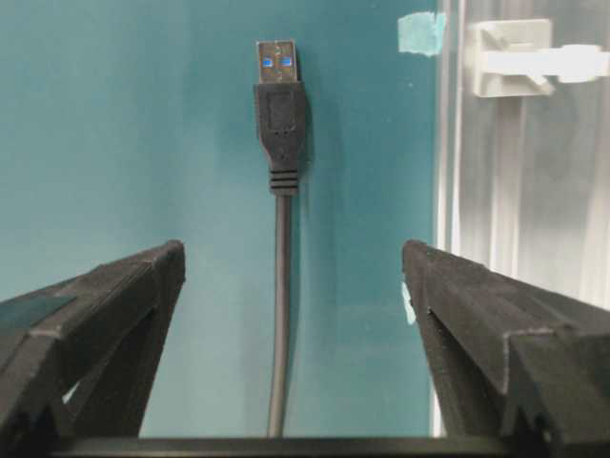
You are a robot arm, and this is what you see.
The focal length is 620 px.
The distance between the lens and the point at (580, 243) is 7.5 in.
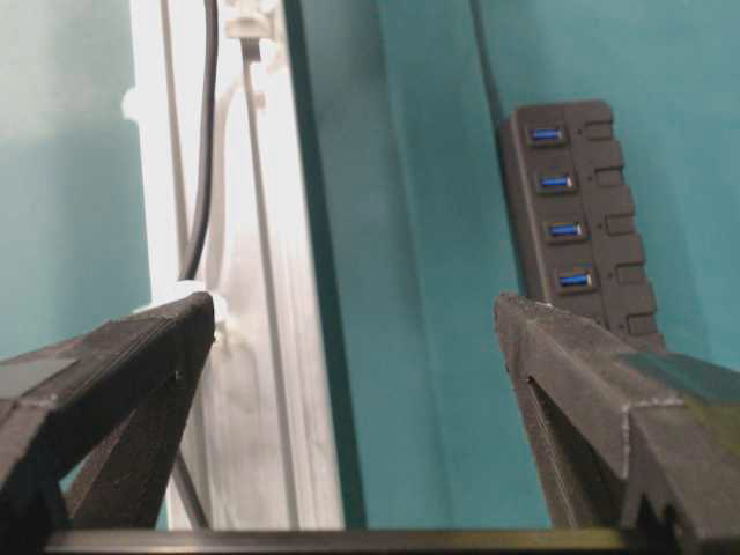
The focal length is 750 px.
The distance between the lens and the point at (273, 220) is 11.3 in.
